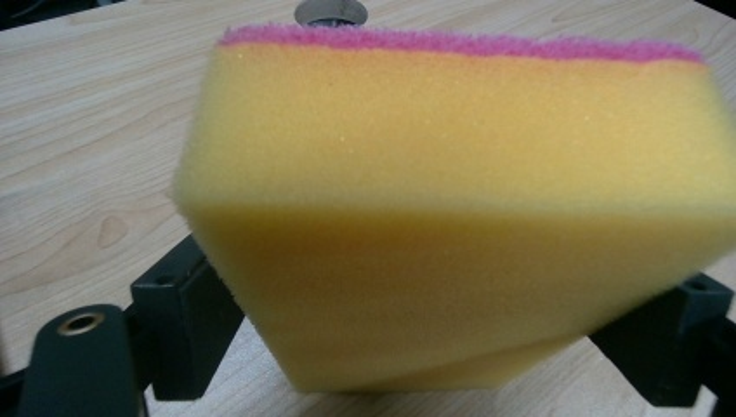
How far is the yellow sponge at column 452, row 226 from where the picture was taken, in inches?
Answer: Approximately 1.7 inches.
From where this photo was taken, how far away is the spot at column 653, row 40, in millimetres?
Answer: Looks like 260 millimetres.
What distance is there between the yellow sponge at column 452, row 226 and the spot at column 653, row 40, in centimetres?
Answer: roughly 31.1 centimetres
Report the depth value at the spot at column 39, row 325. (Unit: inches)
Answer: Roughly 5.2 inches from the viewpoint.
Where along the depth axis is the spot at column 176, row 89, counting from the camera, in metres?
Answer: The depth is 0.205 metres.
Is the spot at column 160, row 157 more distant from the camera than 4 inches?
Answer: Yes
